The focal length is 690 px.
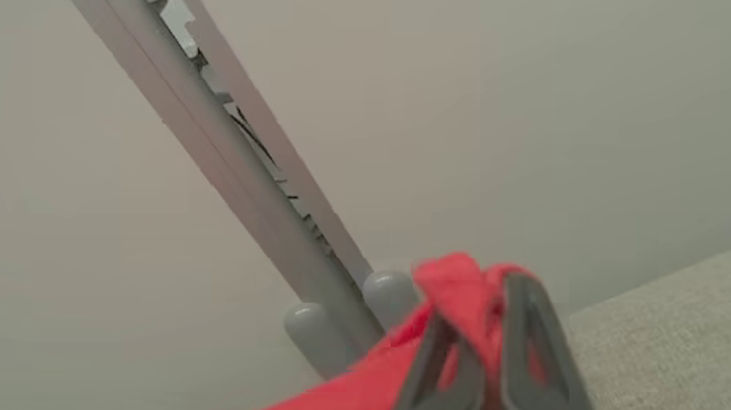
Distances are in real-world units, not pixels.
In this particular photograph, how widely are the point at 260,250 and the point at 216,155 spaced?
0.270 ft

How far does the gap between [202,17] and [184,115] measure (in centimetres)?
7.0

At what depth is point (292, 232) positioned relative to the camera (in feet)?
1.784

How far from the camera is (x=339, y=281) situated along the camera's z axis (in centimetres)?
56.5

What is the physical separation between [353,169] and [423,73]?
89mm

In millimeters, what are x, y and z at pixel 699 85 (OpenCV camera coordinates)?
(236, -86, 463)

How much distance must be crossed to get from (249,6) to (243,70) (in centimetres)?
4.3

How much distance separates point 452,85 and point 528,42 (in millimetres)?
59

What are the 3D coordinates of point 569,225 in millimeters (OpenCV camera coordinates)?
(160, 15, 525)

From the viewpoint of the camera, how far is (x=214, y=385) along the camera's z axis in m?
0.615

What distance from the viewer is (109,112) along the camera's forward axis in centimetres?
49.9

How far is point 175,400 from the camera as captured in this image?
62.5 cm

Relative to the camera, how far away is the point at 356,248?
548 mm

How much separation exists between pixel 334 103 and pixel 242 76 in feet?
0.205

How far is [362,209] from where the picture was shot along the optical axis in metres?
0.529

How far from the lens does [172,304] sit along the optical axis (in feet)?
1.887

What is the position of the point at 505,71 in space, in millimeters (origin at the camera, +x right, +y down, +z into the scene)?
(96, -92, 468)

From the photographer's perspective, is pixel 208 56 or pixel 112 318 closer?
pixel 208 56

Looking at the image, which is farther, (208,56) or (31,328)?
(31,328)

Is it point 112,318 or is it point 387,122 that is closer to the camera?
point 387,122

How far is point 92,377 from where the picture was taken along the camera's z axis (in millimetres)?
612
